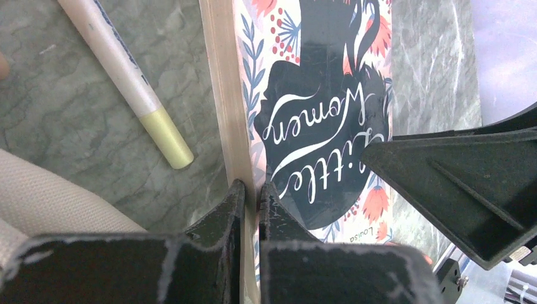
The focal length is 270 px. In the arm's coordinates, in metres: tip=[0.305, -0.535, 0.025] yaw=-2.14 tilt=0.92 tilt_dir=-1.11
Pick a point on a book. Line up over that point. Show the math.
Book: pixel (329, 126)
Spot straight below the gripper: (242, 179)
Error right in the picture ≈ 0.042 m
Error up in the picture ≈ 0.031 m
Picture right, in the arm's axes = (cos(yaw), sin(yaw)) = (cos(-2.14), sin(-2.14)) = (-0.539, -0.842)
Picture up, in the arm's axes = (-sin(yaw), cos(yaw)) = (0.842, -0.539)
Move = error right × picture right + error up × picture up = 0.042 × (-0.539, -0.842) + 0.031 × (0.842, -0.539) = (0.003, -0.052) m
Goal = tip + move = (0.305, -0.535) + (0.003, -0.052) = (0.308, -0.587) m
Length of the move = √(0.003² + (-0.052)²) = 0.052 m
Already lined up (within 0.02 m)? 0.052 ≥ 0.02, so no
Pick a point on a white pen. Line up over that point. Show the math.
White pen: pixel (120, 69)
Spot straight below the gripper: (242, 179)
Error right in the picture ≈ -0.062 m
Error up in the picture ≈ 0.056 m
Picture right, in the arm's axes = (cos(yaw), sin(yaw)) = (cos(-2.14), sin(-2.14)) = (-0.539, -0.842)
Picture up, in the arm's axes = (-sin(yaw), cos(yaw)) = (0.842, -0.539)
Move = error right × picture right + error up × picture up = -0.062 × (-0.539, -0.842) + 0.056 × (0.842, -0.539) = (0.081, 0.022) m
Goal = tip + move = (0.305, -0.535) + (0.081, 0.022) = (0.386, -0.513) m
Length of the move = √(0.081² + 0.022²) = 0.084 m
Already lined up (within 0.02 m)? 0.084 ≥ 0.02, so no
